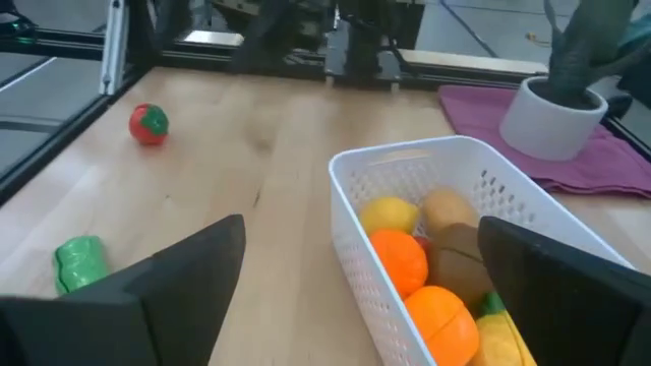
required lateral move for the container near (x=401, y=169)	right
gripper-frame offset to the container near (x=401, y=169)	5.6 cm to the right, 3.5 cm down, 17.6 cm forward
